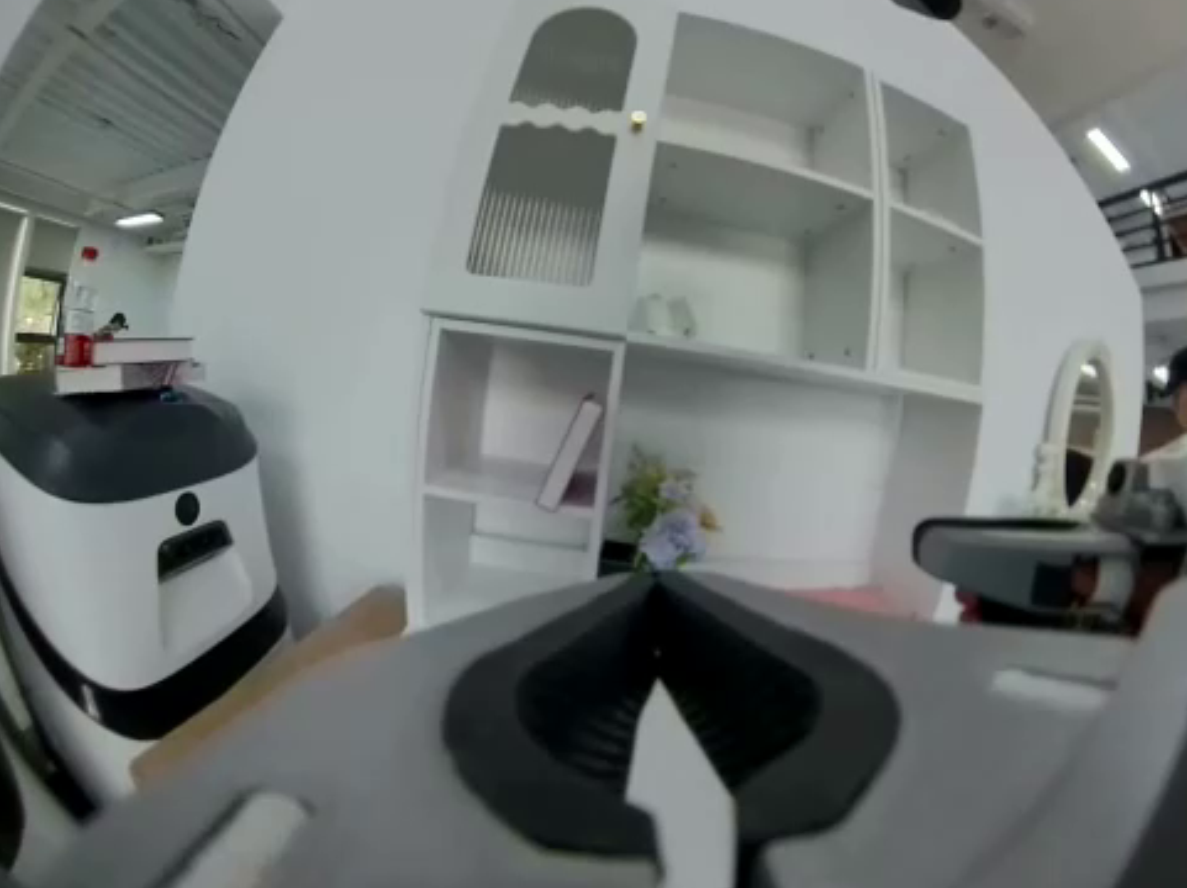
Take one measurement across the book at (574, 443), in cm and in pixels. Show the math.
Physical span ≈ 16.6 cm
Endpoints: (544, 509), (596, 397)
Span in pixels = √((596 − 544)² + (509 − 397)²) = 123 px
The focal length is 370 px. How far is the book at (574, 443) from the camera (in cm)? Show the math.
Depth = focal length × physical span ÷ span in pixels = 370 × 16.6 ÷ 123 = 49.9 cm
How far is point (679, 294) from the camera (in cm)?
77.2
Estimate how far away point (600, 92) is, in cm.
49.6
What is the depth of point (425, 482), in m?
0.51
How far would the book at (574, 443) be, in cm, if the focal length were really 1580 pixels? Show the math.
Depth = focal length × physical span ÷ span in pixels = 1580 × 16.6 ÷ 123 = 213.2 cm
